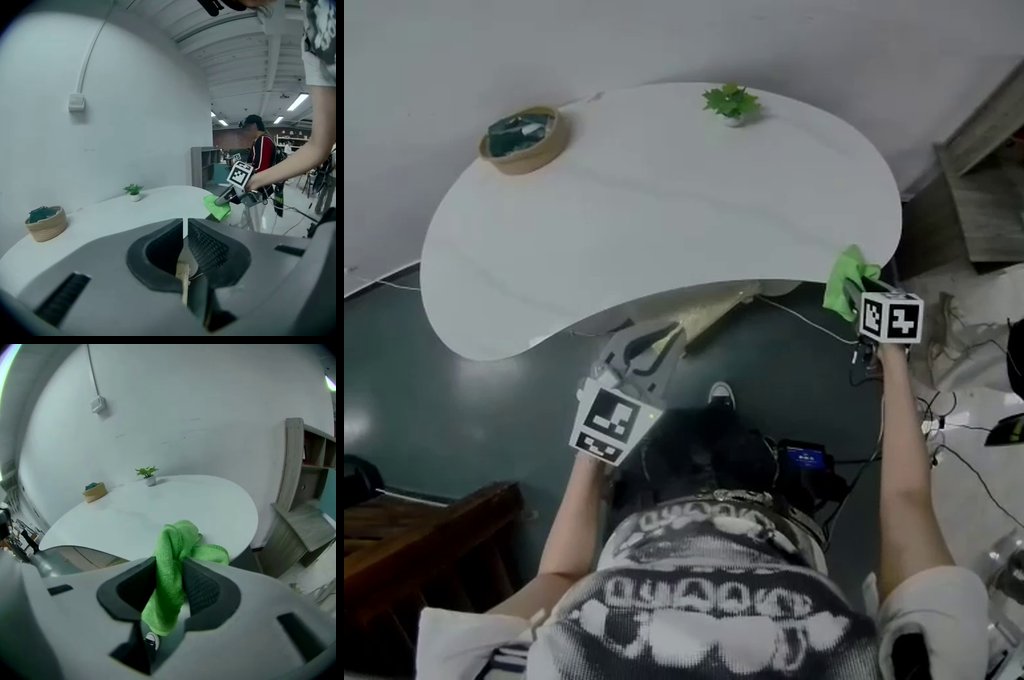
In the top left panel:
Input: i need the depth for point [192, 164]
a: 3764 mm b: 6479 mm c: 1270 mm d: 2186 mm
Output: c
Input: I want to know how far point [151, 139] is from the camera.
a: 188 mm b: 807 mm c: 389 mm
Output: b
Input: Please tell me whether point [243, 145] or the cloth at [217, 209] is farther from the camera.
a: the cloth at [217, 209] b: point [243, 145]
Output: b
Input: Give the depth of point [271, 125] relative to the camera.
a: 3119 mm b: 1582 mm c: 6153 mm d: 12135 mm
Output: a
